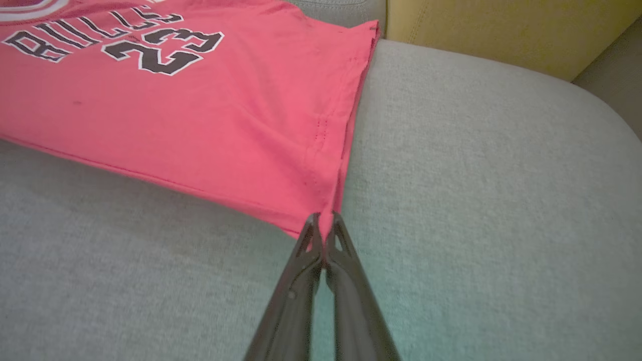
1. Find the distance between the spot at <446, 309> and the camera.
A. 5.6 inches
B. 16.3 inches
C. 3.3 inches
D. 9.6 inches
A
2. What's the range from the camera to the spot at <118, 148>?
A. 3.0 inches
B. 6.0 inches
B
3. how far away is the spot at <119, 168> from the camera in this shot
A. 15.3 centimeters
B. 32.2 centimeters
A
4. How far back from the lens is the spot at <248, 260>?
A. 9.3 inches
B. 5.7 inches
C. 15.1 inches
B
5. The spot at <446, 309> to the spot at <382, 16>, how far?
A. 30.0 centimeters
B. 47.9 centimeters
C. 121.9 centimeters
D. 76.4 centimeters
B
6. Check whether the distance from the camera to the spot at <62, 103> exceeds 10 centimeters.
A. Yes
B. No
A
